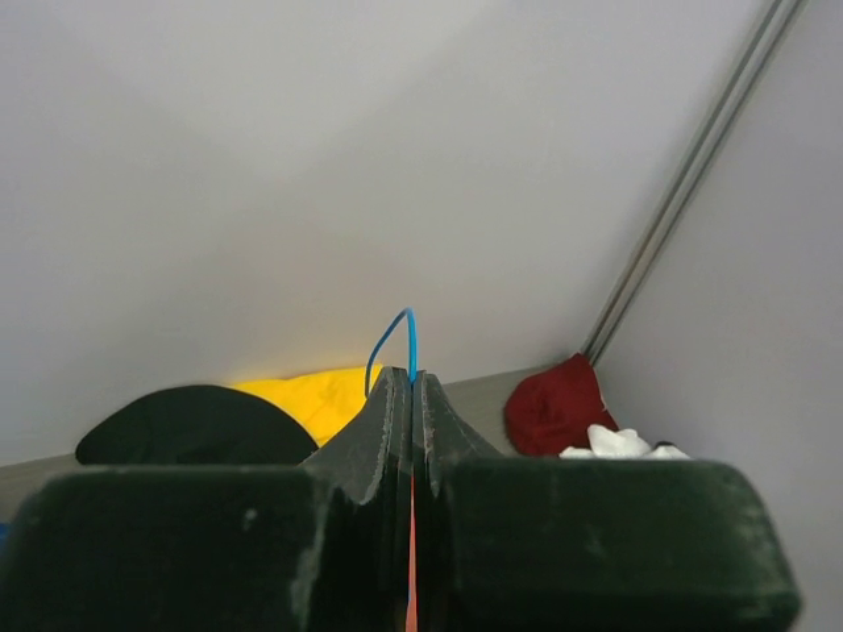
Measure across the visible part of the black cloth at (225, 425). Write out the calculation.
Physical span ≈ 24.7 cm
Edge pixels: (99, 425), (298, 425)
Span in pixels = 298 − 99 = 199 px
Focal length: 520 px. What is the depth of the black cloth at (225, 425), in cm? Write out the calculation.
Depth = focal length × physical span / span in pixels = 520 × 24.7 / 199 = 64.5 cm
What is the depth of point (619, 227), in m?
0.773
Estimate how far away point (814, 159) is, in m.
0.588
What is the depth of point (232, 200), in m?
0.528
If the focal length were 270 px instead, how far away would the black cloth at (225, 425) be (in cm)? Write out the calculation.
Depth = focal length × physical span / span in pixels = 270 × 24.7 / 199 = 33.5 cm
